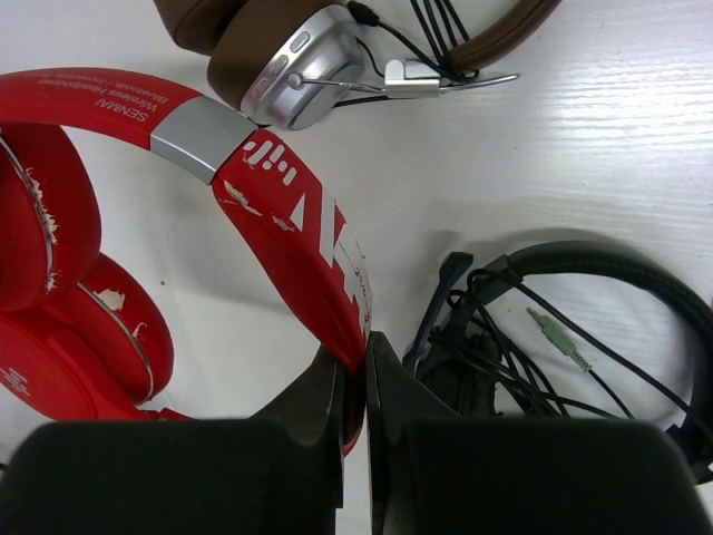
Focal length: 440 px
When the point at (215, 156) and the point at (689, 79) are compared by distance to the camera, the closer is the point at (215, 156).
From where the picture was taken, the point at (406, 162) is about 25.6 centimetres away.
Going straight from the point at (689, 79) to the point at (224, 409) covers 39.4 centimetres.
The point at (419, 217) has a depth from the camera of 26.6 centimetres.
